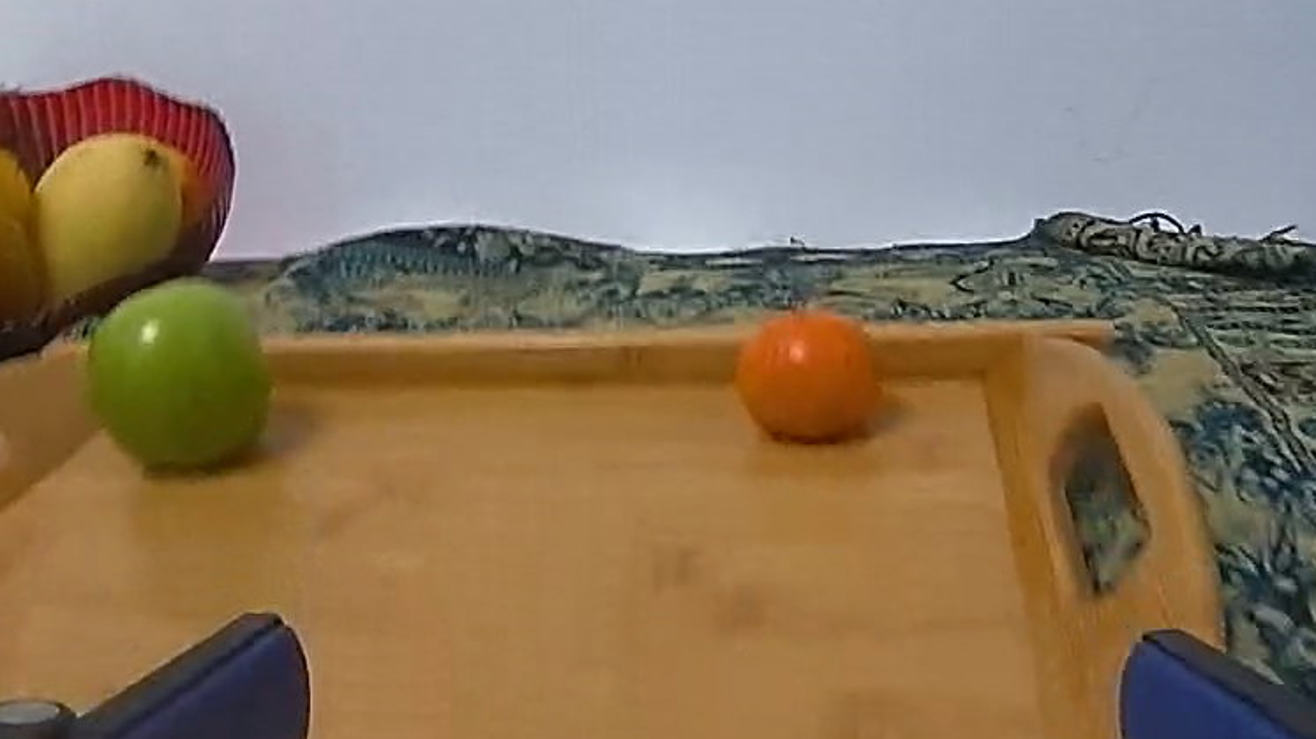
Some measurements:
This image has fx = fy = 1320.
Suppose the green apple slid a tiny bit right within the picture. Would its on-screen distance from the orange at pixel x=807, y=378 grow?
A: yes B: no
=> B
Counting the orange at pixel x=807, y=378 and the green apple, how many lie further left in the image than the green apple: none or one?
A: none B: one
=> A
